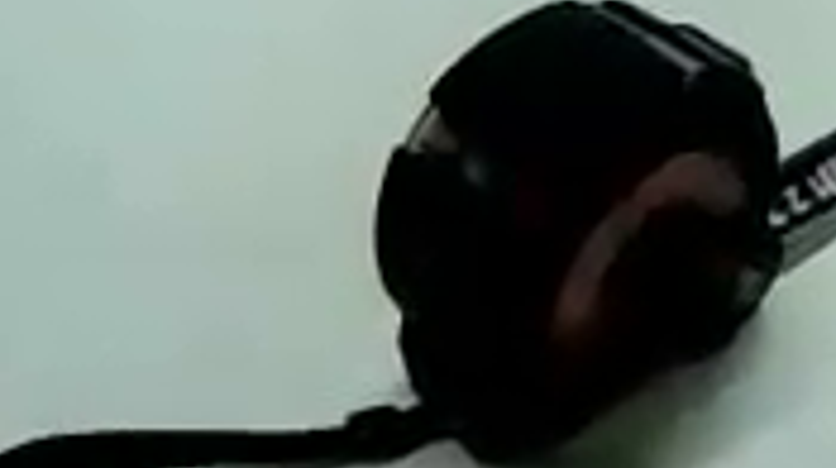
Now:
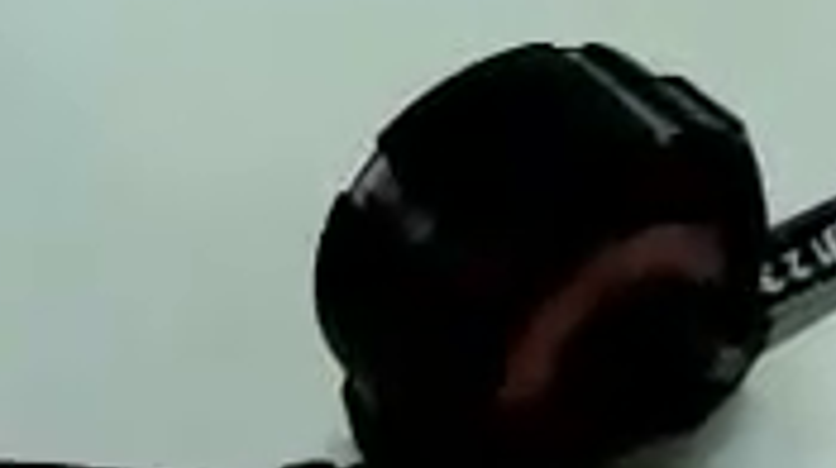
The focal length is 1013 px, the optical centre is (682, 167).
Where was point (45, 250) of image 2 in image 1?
[82, 246]
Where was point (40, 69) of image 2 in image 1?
[50, 80]
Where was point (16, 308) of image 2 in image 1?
[62, 301]
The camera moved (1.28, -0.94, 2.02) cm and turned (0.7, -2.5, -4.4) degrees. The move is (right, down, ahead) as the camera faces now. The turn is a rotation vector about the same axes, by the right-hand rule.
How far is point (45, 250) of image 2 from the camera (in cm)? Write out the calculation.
Match in image 1: (82, 246)
Lens distortion: too large to triangulate
Depth by eye ~ 22.4 cm
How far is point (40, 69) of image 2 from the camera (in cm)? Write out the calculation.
Match in image 1: (50, 80)
Lens distortion: too large to triangulate
Depth by eye ~ 28.3 cm
